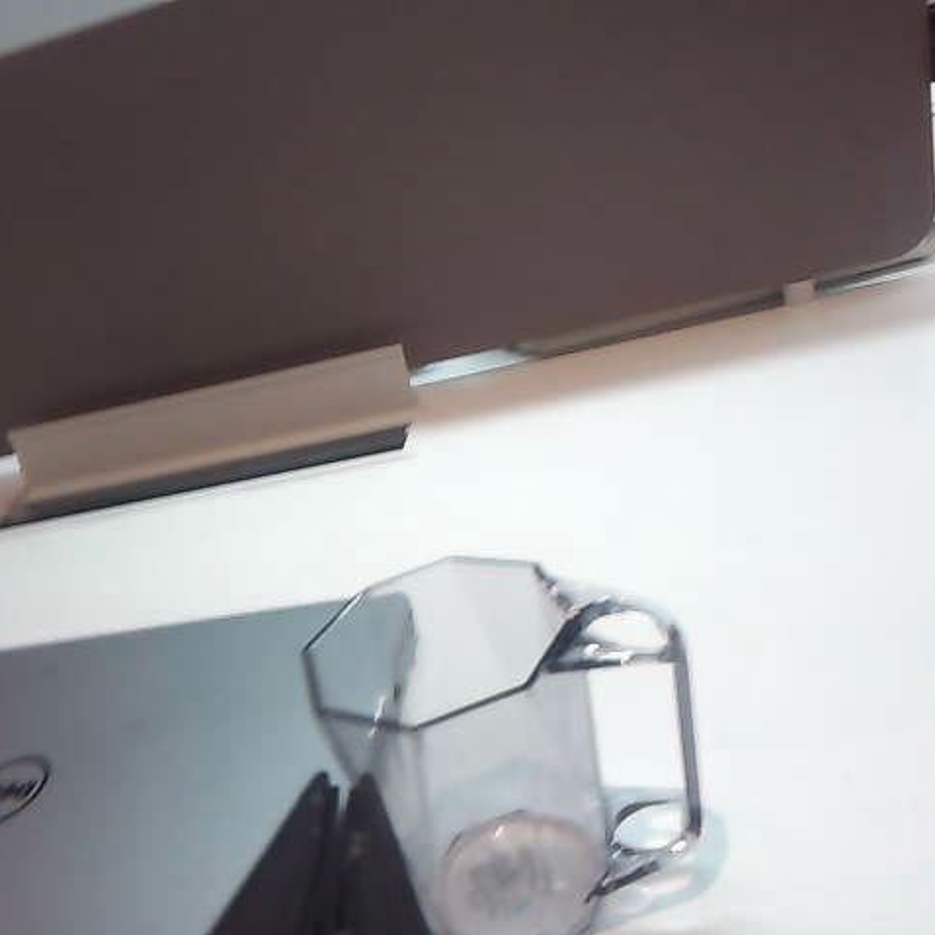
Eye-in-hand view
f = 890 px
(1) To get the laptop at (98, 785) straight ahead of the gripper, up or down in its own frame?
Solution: down
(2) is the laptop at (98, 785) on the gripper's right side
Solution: no
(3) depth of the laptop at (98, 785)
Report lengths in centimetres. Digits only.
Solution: 36.7
